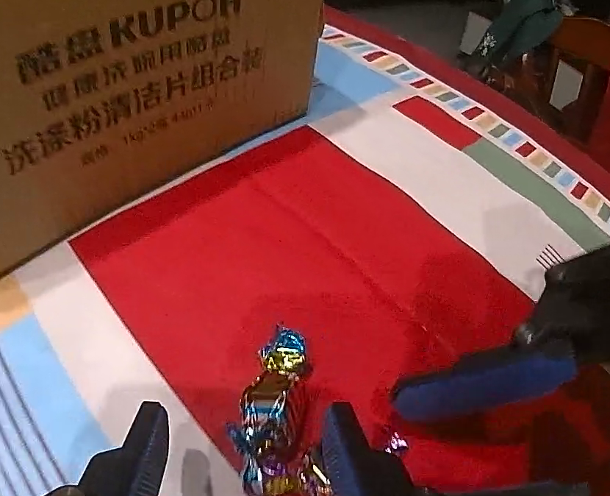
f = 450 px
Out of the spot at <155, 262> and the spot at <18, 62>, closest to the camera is the spot at <18, 62>.
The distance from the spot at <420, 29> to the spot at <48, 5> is 2.78 m.
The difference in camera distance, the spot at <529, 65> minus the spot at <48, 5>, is 0.37 m.
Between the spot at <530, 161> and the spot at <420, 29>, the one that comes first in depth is the spot at <530, 161>.
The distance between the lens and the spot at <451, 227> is 0.23 m.
